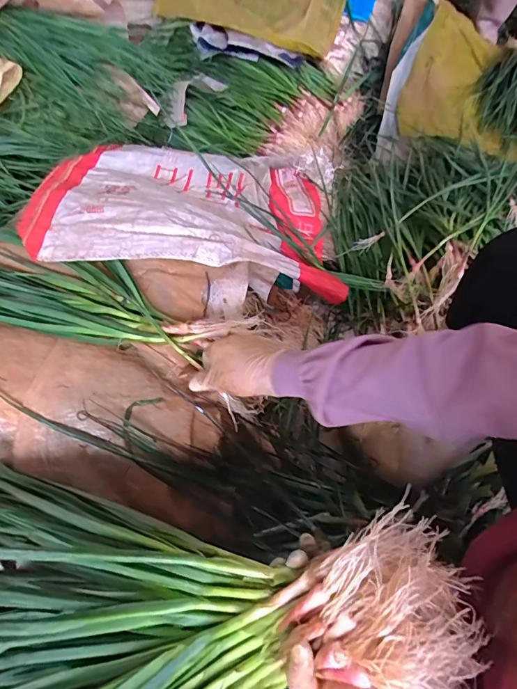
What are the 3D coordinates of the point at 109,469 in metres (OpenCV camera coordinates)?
(-0.196, 0.165, 0.550)

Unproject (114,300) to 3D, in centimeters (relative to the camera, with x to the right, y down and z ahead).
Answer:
(-21.8, -6.7, 63.3)

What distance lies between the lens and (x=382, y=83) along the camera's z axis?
120.3 centimetres

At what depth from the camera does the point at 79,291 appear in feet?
2.118

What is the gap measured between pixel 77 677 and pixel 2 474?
0.234m

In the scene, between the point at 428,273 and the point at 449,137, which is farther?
the point at 449,137

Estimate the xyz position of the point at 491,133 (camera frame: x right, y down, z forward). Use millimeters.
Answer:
(600, -545, 1075)

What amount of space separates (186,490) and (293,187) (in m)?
0.693

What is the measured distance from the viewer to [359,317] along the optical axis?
0.900m

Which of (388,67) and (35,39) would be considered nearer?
(35,39)

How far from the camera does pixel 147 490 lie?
1.807ft

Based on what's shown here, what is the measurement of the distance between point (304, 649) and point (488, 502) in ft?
1.415

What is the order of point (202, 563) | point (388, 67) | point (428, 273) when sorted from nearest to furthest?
point (202, 563) < point (428, 273) < point (388, 67)

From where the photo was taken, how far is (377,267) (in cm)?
88.8

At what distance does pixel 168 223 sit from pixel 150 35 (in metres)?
0.931

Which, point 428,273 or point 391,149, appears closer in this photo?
point 428,273

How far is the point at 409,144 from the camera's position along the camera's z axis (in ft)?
3.574

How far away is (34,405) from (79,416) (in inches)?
2.31

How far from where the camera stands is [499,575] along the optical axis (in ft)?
1.259

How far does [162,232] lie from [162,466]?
0.360m

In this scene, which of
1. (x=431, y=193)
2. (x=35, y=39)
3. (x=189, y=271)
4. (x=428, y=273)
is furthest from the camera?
(x=35, y=39)

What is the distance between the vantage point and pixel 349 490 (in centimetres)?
67.3

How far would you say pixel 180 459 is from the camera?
56.0cm
